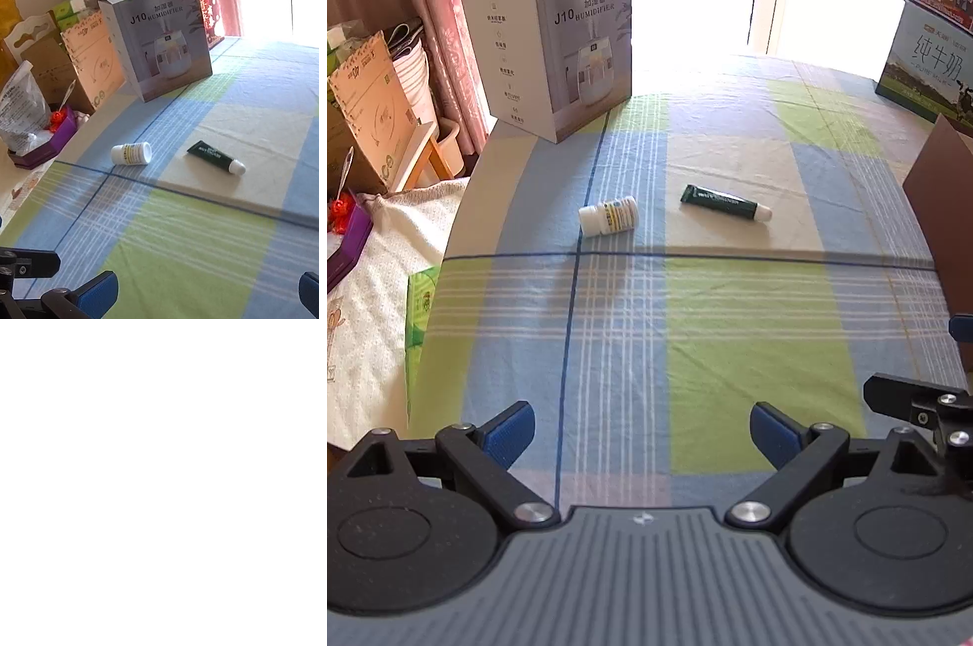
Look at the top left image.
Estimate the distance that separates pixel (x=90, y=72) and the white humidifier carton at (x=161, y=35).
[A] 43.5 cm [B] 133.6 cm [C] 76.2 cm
[C] 76.2 cm
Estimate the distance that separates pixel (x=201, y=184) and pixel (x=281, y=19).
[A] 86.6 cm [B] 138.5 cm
[B] 138.5 cm
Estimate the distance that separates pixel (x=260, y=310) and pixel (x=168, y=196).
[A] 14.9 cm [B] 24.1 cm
[A] 14.9 cm
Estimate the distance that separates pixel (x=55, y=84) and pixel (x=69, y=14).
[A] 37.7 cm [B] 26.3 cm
[A] 37.7 cm
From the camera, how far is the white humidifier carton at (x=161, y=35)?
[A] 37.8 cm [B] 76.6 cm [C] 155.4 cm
[A] 37.8 cm
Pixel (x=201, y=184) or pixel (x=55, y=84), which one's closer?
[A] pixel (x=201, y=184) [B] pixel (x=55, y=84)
[A] pixel (x=201, y=184)
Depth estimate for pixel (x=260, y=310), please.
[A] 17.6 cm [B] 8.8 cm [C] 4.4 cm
[A] 17.6 cm
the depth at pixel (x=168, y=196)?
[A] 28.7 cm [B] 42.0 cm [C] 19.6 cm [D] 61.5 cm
[A] 28.7 cm
